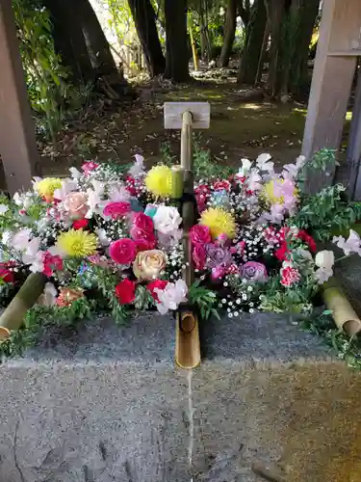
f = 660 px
How far into the scene is the bamboo cut end @ (187, 341), counting from the camera? -> Approx. 1.44 m.
How long would the yellow chrysanthemum @ (77, 243) be if I held it up to a ruler? -> Approx. 0.09 m.
For a two-finger grasp, how wide is the bamboo cut end @ (187, 341)? -> Approx. 0.05 m.
Do you know how wide the white flower @ (171, 296) is? -> Approx. 0.06 m.
